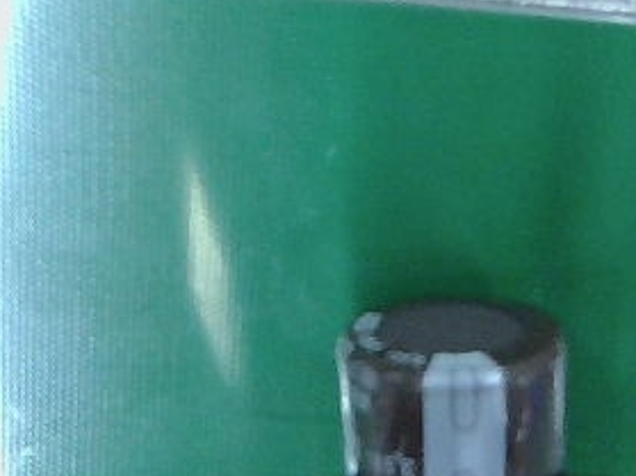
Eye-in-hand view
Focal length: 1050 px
point (226, 199) distance from lens (meters)	0.16
measured depth of point (83, 319) (meters)	0.17
extra depth of point (69, 399) over point (509, 392) (meters)	0.04
point (121, 468) z-depth (meters)	0.17
point (530, 290) z distance from camera (meters)	0.16
